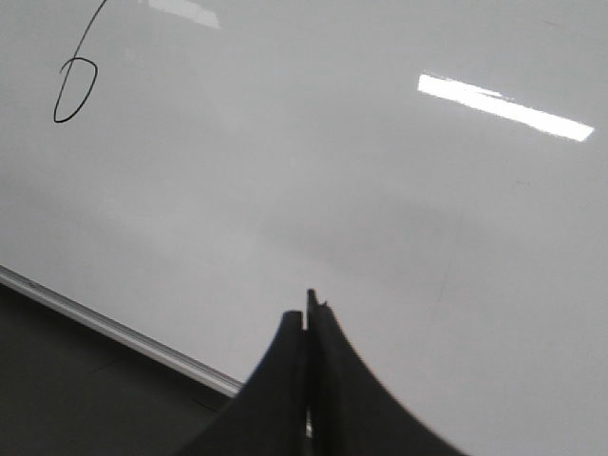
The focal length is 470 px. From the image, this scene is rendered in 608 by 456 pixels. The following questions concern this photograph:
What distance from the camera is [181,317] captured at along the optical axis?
41.7 centimetres

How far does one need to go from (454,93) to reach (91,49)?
0.29 meters

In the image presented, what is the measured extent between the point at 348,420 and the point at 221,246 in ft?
1.08

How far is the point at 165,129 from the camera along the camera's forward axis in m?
0.39

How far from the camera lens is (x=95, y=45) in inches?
15.48

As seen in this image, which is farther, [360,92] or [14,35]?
[14,35]

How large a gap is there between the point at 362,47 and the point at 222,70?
110 millimetres

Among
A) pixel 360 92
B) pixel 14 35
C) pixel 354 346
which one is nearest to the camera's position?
pixel 360 92

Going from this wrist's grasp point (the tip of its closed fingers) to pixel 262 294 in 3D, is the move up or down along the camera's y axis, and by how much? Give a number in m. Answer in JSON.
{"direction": "down", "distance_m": 0.032}

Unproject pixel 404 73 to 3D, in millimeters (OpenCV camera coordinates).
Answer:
(71, -99, 325)

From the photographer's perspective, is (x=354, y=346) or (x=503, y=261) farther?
(x=354, y=346)

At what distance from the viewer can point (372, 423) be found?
68 mm

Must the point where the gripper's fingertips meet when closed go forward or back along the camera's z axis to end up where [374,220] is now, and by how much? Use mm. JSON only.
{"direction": "forward", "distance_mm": 232}

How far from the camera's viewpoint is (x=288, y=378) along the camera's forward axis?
8.2cm

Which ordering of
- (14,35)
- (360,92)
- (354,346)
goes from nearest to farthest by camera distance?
1. (360,92)
2. (354,346)
3. (14,35)

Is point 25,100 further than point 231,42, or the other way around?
point 25,100

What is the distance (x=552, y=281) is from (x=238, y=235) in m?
0.23

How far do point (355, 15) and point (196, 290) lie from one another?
9.97 inches

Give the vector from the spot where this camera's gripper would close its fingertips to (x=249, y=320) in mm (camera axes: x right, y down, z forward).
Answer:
(-47, 55, 279)

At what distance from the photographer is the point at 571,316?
32.0cm

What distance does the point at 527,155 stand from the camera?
312mm

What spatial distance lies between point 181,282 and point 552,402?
0.30 meters

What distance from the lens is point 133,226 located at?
41.4cm

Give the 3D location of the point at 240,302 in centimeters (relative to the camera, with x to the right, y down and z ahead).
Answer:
(-5.1, 7.2, 39.4)

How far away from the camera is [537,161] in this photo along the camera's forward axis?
1.021 ft

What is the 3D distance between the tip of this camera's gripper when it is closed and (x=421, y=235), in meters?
0.24

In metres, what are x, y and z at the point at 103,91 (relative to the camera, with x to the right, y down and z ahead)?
(-0.167, -0.106, 0.399)
